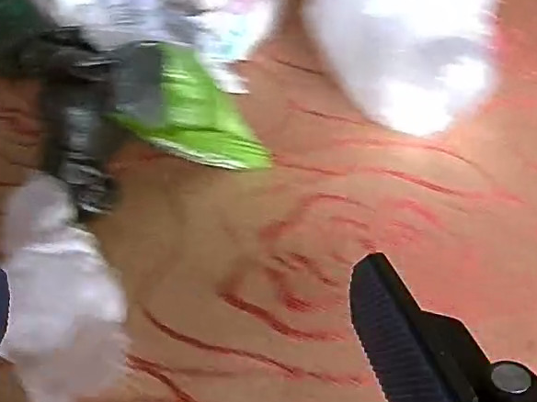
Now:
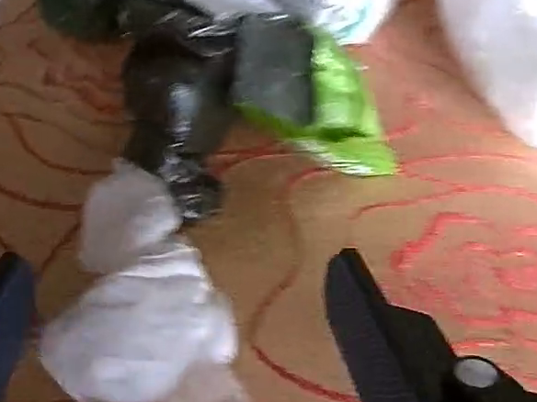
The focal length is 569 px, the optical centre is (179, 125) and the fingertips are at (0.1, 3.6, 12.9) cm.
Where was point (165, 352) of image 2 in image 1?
[59, 309]
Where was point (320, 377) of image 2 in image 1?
[198, 333]
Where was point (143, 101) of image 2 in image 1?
[47, 121]
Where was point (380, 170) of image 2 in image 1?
[252, 163]
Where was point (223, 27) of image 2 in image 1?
[106, 57]
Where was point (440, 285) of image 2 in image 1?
[310, 256]
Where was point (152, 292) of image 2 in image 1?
[48, 264]
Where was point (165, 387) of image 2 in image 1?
[62, 338]
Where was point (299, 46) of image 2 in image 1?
[156, 65]
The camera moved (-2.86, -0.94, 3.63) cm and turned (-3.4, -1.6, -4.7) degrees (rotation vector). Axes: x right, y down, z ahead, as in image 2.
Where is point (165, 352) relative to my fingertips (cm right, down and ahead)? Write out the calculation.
In image 1: (59, 309)
Lens distortion: too large to triangulate
Estimated depth: about 11.2 cm
Right of the camera: about -0.3 cm
Down from the camera: about 4.8 cm
Offset = (right, down, depth) - fingertips = (-0.3, 4.8, 11.2) - (0.1, 3.6, 12.9) = (-0.4, 1.2, -1.7) cm
Between the fingers? yes
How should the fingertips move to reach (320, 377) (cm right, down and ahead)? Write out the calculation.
In image 1: (198, 333)
Lens distortion: too large to triangulate
Estimated depth: about 12.5 cm
Right of the camera: about 3.4 cm
Down from the camera: about 6.1 cm
Offset = (right, down, depth) - fingertips = (3.4, 6.1, 12.5) - (0.1, 3.6, 12.9) = (3.3, 2.5, -0.4) cm
Between the fingers? no
